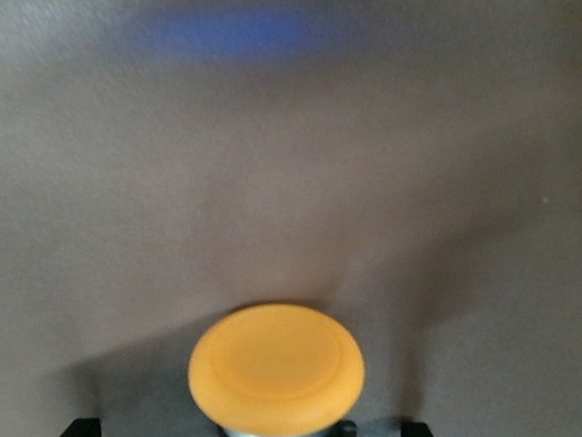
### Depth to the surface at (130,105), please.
Approx. 4.2 in

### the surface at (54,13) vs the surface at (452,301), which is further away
The surface at (452,301)

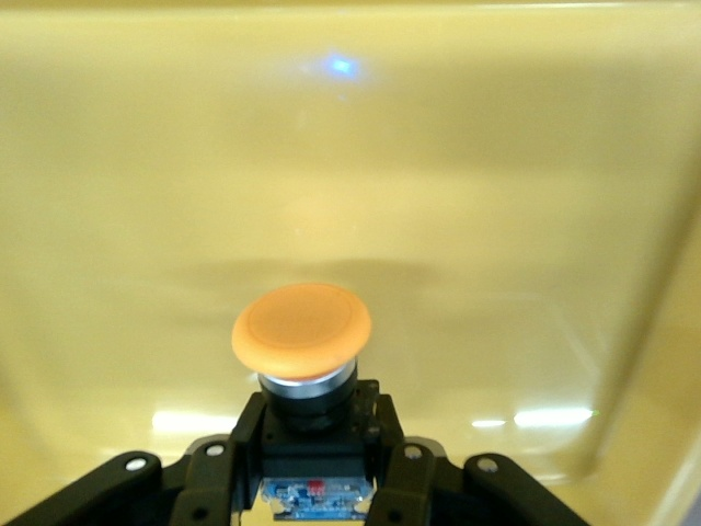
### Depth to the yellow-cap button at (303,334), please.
Approx. 4.8 in

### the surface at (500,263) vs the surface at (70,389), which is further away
The surface at (70,389)

